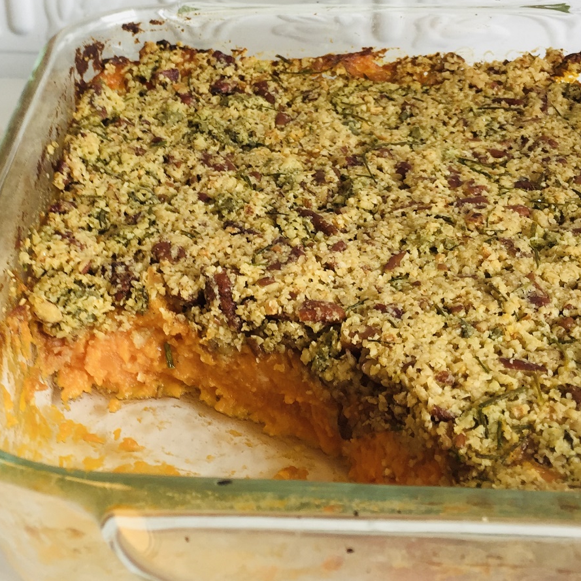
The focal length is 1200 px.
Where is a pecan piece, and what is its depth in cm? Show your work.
Position in the image: (224, 298)
Opposite edges: (214, 274), (236, 330)
Span in the image = √((236 − 214)² + (330 − 274)²) = 60 px
True span ≈ 1.8 cm
Depth = focal length × true span ÷ span in the image = 1200 × 1.8 ÷ 60 = 36.0 cm
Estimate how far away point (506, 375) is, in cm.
33.0
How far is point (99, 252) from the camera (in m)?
0.373
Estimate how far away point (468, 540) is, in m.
0.281
